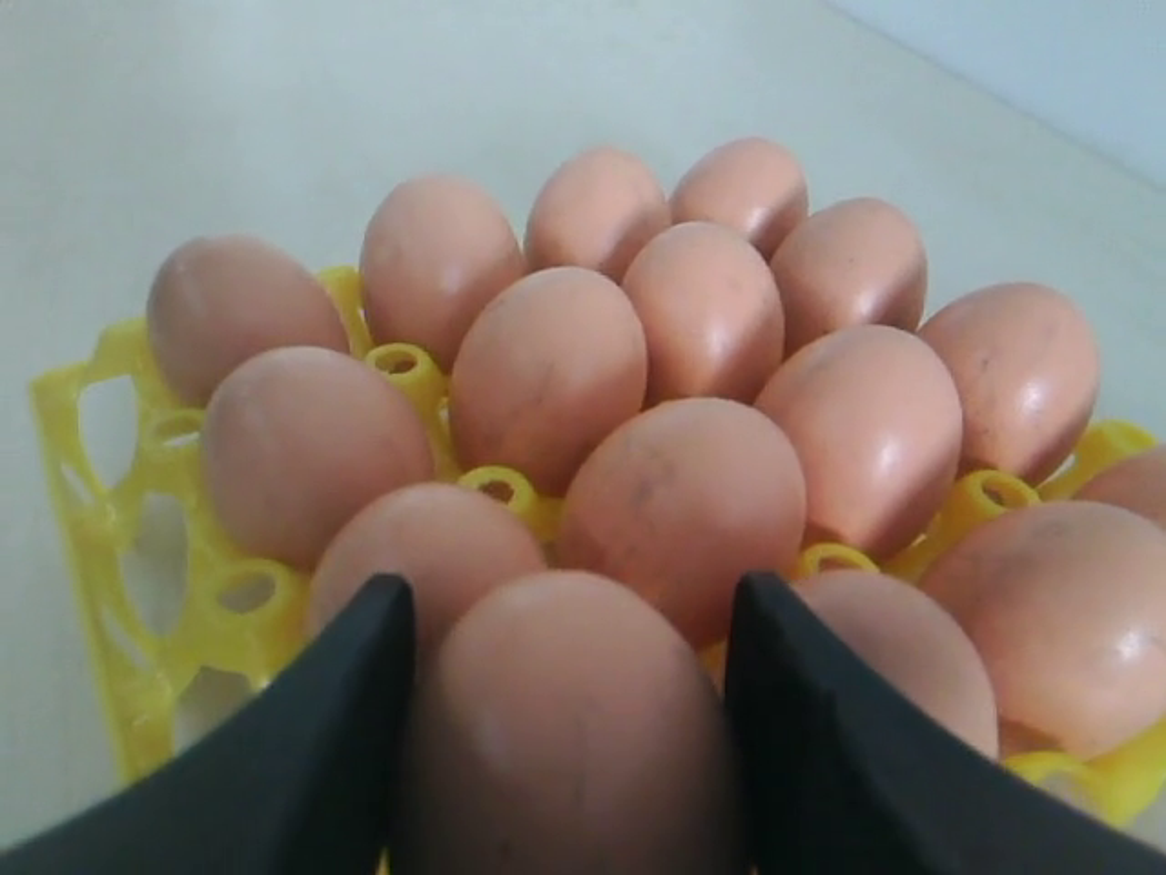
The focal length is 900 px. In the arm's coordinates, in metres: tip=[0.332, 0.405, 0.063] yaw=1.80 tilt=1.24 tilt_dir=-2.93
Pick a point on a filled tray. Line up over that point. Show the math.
Filled tray: pixel (110, 545)
Going straight down, the gripper lands at: (576, 639)
Gap right in the image ≈ -0.096 m
Gap up in the image ≈ 0.057 m
Image right, in the arm's axes = (cos(yaw), sin(yaw)) = (cos(1.80), sin(1.80)) = (-0.227, 0.974)
Image up, in the arm's axes = (-sin(yaw), cos(yaw)) = (-0.974, -0.227)
Move = gap right × image right + gap up × image up = -0.096 × (-0.227, 0.974) + 0.057 × (-0.974, -0.227) = (-0.034, -0.106) m
Goal = tip + move = (0.332, 0.405) + (-0.034, -0.106) = (0.298, 0.299) m
Length of the move = √((-0.034)² + (-0.106)²) = 0.111 m
Lined up to begin with (within 0.02 m)? 0.111 ≥ 0.02, so no
